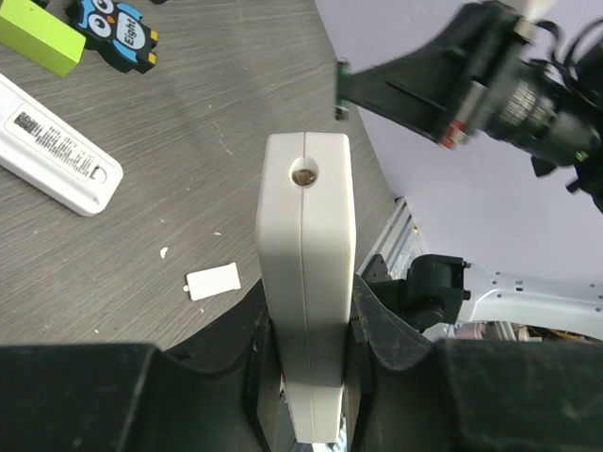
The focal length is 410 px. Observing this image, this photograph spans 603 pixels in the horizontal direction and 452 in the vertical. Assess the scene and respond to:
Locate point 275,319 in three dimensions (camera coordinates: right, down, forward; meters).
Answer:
(-0.006, 0.022, 0.097)

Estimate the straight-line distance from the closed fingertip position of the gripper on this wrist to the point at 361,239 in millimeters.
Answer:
506

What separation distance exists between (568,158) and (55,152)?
381mm

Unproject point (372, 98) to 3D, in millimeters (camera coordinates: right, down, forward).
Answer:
(53, -95, 300)

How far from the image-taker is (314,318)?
9.6 cm

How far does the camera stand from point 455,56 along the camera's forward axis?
0.927 feet

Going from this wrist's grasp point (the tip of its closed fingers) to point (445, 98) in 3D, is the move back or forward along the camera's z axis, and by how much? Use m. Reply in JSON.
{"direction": "forward", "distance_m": 0.149}

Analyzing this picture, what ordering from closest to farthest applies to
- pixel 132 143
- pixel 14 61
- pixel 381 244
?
1. pixel 14 61
2. pixel 132 143
3. pixel 381 244

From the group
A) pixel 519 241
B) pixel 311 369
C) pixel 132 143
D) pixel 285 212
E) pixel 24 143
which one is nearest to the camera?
pixel 285 212

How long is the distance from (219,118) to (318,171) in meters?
0.380

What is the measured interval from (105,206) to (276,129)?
0.272 m

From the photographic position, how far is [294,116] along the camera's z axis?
0.562 m

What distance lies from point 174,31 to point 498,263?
0.699 metres

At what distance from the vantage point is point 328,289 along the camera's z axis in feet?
0.288

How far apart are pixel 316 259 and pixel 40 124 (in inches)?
10.39

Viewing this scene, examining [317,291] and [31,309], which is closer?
[317,291]

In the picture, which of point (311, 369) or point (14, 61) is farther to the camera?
point (14, 61)

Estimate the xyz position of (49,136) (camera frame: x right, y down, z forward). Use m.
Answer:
(-0.165, -0.059, 0.271)

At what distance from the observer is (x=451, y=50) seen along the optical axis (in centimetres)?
27.9

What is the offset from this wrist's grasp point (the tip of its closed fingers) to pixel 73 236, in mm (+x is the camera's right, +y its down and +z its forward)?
(-163, -11, 142)

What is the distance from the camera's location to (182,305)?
0.351 meters

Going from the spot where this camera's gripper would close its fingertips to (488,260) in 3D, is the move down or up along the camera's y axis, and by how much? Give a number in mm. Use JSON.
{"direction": "down", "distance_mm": 50}

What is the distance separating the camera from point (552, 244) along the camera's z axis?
73.0cm

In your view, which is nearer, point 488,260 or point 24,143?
point 24,143

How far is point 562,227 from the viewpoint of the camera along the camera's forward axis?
0.710m

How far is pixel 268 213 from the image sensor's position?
3.16 inches

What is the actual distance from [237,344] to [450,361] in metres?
0.052
